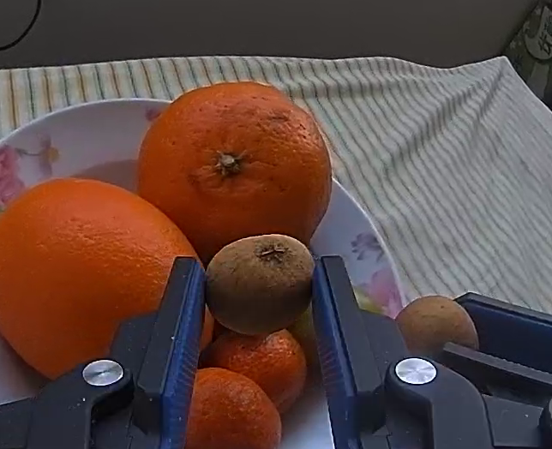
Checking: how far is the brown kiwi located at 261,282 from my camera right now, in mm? Roughly 117 mm.
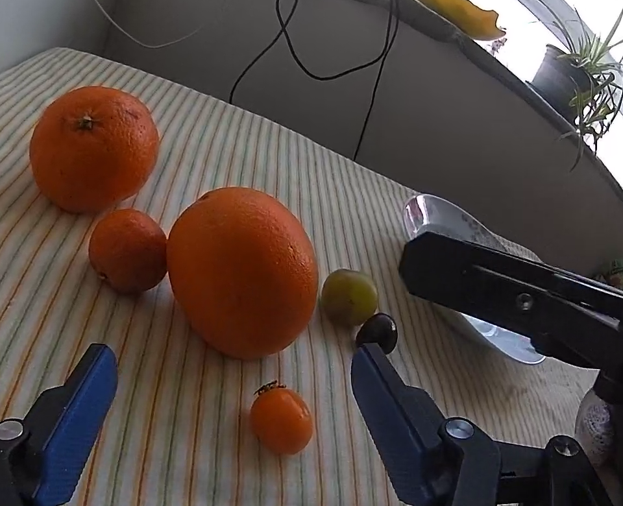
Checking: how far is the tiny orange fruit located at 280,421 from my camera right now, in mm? Roughly 146 mm.
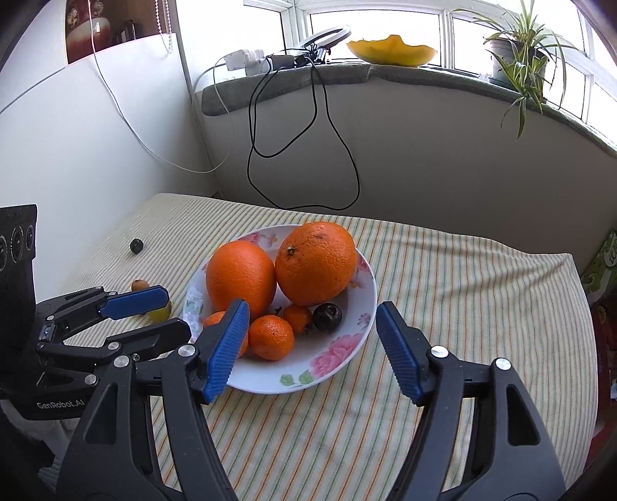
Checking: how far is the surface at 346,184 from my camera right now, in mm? Roughly 511 mm.
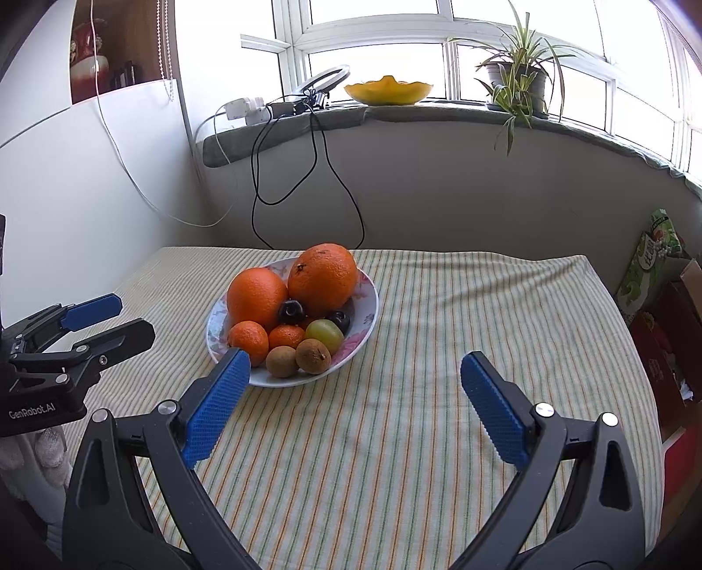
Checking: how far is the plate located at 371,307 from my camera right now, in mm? Roughly 249 mm.
